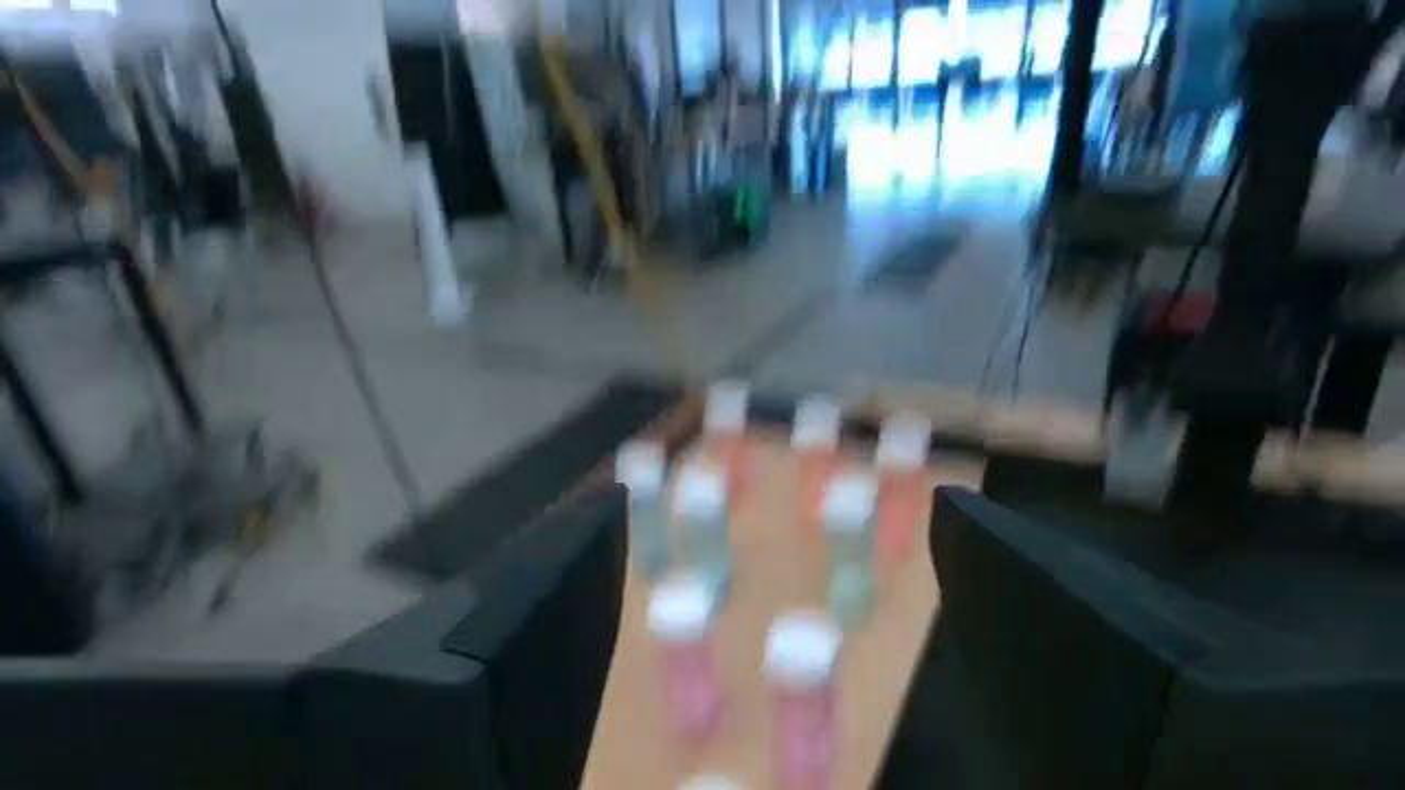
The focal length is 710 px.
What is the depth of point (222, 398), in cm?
317.4
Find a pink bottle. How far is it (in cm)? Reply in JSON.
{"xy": [905, 439], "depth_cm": 38.7}
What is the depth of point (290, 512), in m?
2.37
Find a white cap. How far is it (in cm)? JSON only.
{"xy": [802, 637], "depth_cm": 25.9}
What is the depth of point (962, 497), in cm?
9.7
